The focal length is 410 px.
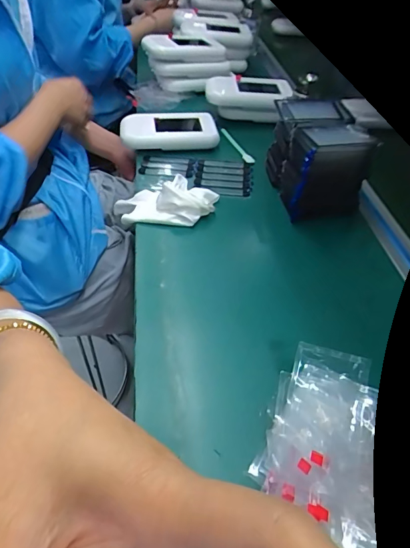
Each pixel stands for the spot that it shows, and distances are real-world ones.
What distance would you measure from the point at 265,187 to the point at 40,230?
14.52 inches

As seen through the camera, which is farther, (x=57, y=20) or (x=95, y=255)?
(x=57, y=20)

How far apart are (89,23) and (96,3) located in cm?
7.8

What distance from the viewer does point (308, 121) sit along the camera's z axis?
0.521 m

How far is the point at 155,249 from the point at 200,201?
90 mm

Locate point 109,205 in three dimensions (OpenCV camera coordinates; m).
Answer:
(-0.189, -0.136, 0.806)

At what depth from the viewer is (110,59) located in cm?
94.0

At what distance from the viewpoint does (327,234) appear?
518 millimetres

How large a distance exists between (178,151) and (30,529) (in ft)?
1.982

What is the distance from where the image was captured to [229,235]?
53.1 centimetres

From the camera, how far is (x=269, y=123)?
2.394 feet

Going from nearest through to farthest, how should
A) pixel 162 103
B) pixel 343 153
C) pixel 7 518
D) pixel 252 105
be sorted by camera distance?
pixel 7 518 → pixel 343 153 → pixel 252 105 → pixel 162 103

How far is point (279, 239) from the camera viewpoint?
1.739ft

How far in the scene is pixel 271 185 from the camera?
0.581m

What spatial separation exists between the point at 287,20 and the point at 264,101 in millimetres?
731

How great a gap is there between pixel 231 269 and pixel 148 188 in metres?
0.169

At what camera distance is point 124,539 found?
10.5 cm

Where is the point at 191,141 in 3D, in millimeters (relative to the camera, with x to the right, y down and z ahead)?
(-22, -211, 651)

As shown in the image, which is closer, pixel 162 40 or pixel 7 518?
pixel 7 518

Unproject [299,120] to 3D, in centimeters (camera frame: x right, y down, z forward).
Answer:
(11.9, -19.4, 51.6)

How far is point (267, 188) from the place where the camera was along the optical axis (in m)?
0.583

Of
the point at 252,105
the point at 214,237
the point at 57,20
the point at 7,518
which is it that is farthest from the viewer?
the point at 57,20

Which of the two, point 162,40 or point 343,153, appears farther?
point 162,40
